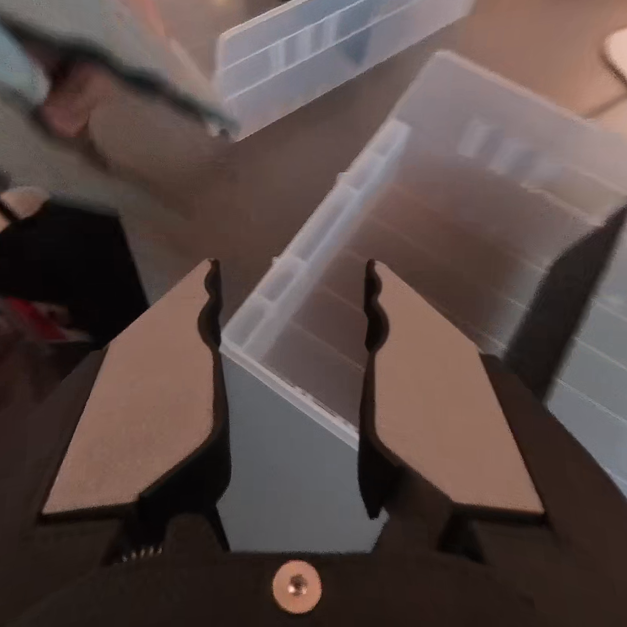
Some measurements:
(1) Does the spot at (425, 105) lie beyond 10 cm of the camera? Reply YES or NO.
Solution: YES.
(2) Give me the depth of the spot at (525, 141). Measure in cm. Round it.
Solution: The spot at (525, 141) sits about 25 cm away.
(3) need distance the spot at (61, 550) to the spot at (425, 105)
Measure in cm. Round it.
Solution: About 29 cm apart.
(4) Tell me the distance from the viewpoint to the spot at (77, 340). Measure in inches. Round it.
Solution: It's 15 in away.
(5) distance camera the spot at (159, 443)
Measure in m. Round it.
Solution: Looks like 0.07 m.
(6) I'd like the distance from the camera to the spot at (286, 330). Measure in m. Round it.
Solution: Roughly 0.28 m.
